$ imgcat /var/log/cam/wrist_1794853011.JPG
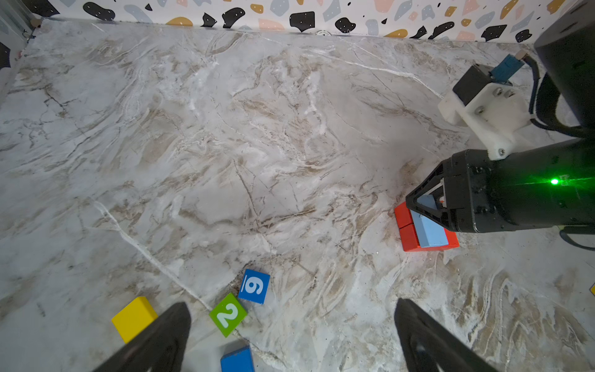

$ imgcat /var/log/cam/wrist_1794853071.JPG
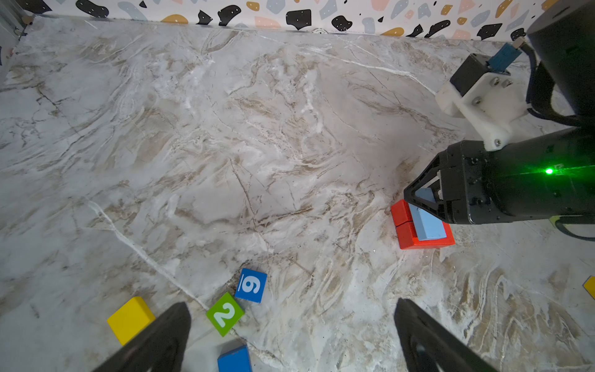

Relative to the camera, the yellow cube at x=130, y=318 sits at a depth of 0.214m.
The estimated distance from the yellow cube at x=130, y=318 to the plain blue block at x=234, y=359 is 0.113m.
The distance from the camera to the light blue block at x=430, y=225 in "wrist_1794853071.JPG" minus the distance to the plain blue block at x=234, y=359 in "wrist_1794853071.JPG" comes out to 0.046m.
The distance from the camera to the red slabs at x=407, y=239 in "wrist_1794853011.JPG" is 0.284m.
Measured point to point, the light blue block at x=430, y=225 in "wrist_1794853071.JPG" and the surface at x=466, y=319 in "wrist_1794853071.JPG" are 0.125m apart.
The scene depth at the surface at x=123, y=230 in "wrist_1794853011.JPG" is 0.259m.
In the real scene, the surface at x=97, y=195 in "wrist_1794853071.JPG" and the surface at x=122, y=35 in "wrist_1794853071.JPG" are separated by 0.297m, point to point.
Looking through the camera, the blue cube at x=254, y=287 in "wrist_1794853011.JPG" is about 0.239m away.
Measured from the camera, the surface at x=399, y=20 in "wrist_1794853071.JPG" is 0.492m away.
